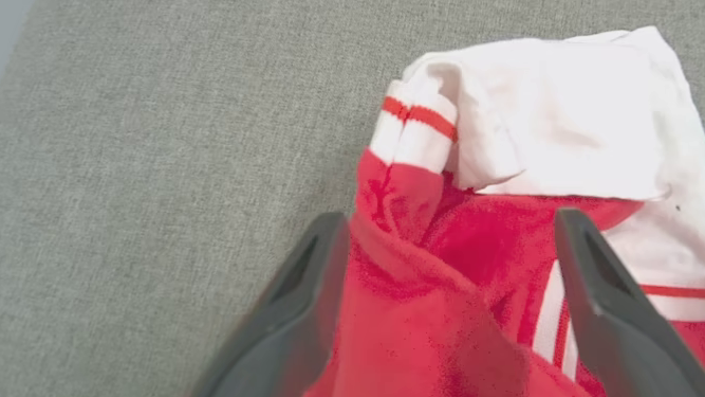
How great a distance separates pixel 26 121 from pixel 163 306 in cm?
11.0

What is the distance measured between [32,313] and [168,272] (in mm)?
53

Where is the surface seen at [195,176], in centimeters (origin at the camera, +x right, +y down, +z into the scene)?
(-6.3, -0.9, 22.9)

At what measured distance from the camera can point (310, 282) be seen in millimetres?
89

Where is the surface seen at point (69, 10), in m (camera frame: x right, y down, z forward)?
(-0.133, -0.090, 0.272)

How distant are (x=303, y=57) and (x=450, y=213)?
0.354 feet

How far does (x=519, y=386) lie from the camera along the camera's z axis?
0.154 m

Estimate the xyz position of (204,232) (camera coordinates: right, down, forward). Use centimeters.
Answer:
(-5.6, 1.3, 22.1)

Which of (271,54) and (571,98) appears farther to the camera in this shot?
(271,54)

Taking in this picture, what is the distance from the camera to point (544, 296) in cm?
16.8

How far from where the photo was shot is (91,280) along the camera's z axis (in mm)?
223

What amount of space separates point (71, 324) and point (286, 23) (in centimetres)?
15.1

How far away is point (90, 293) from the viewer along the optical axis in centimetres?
22.1

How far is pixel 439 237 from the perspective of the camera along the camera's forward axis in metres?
0.181

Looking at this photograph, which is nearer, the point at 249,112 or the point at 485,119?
the point at 485,119

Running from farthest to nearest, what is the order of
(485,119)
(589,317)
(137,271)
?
(137,271) → (485,119) → (589,317)

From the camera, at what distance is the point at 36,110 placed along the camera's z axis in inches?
10.03

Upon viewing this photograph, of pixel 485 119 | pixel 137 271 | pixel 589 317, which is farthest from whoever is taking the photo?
pixel 137 271

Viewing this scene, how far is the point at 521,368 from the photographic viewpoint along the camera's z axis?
15.5cm

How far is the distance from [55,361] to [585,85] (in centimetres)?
22.0

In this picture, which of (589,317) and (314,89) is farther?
(314,89)

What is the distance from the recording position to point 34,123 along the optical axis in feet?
0.828
